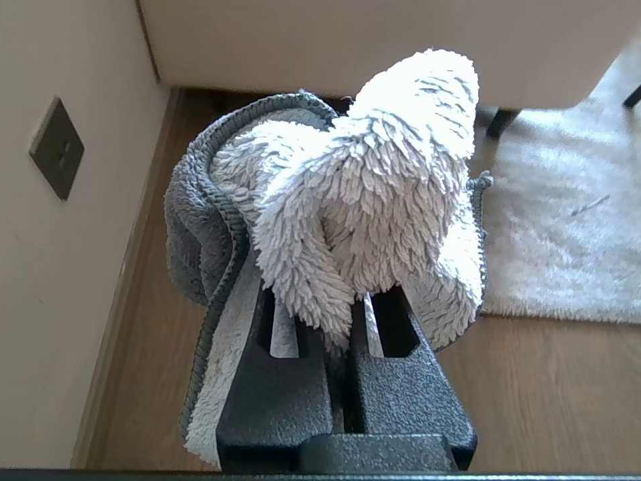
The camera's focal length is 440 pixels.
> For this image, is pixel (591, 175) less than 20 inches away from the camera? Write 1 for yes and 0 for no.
0
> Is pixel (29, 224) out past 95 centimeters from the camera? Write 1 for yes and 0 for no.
0
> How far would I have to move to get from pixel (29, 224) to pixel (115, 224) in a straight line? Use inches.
9.3 inches.
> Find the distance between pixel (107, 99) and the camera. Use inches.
23.2 inches.
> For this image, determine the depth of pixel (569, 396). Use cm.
76.1 centimeters.
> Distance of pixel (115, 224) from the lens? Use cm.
64.8 centimeters.
